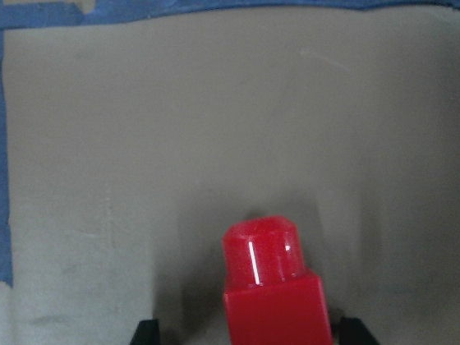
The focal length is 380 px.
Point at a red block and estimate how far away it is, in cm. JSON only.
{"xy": [280, 329], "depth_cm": 12.0}
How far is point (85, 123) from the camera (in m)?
0.150
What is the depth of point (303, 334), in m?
0.120
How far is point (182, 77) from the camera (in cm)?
14.9
